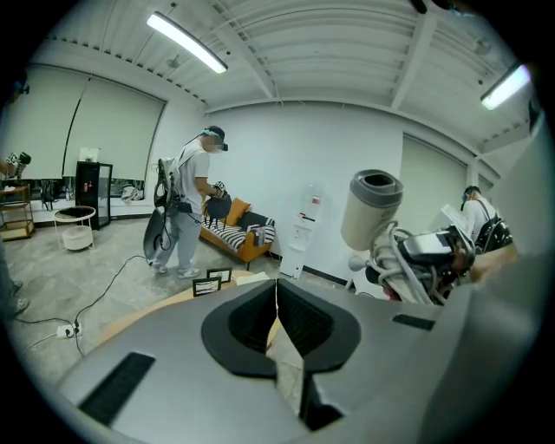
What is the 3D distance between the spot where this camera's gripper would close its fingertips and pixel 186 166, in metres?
1.118

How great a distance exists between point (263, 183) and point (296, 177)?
1.790ft

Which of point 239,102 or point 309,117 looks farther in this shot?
point 239,102

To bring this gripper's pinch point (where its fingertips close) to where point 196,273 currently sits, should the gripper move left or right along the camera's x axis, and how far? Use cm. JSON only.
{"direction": "left", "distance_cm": 85.5}

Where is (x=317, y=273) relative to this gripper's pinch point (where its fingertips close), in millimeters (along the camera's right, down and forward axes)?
(653, 807, 1728)

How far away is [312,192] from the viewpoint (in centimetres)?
156.9

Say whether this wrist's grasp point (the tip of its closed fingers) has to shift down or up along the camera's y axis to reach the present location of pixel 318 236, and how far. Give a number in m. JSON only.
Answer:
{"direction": "down", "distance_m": 0.222}

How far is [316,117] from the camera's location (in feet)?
5.476

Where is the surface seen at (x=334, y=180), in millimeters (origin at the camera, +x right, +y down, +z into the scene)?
(822, -499, 1665)

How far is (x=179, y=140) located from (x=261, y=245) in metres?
2.841

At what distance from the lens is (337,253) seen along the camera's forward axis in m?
1.714

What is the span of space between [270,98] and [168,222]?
2.353 metres

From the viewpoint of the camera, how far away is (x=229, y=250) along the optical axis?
5.228ft

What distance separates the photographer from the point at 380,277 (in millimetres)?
126

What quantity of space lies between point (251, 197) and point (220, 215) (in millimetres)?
917

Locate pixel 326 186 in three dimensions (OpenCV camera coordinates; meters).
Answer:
(0.722, -0.431, 1.710)

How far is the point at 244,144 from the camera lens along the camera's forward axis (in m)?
2.171

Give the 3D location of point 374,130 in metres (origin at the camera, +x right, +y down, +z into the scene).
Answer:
(1.418, -1.232, 1.381)

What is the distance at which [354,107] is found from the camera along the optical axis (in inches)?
56.56

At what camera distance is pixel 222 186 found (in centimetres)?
119.6

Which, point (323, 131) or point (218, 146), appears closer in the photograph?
point (218, 146)

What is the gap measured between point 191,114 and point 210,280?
3.442 meters

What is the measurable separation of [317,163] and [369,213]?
1.835 meters

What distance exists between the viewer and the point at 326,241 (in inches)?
69.49

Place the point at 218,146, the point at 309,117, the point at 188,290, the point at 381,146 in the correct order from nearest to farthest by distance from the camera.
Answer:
the point at 188,290 → the point at 218,146 → the point at 381,146 → the point at 309,117

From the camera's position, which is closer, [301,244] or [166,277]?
[166,277]

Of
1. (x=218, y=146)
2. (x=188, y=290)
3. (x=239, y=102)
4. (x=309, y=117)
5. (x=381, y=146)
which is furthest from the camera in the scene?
(x=239, y=102)
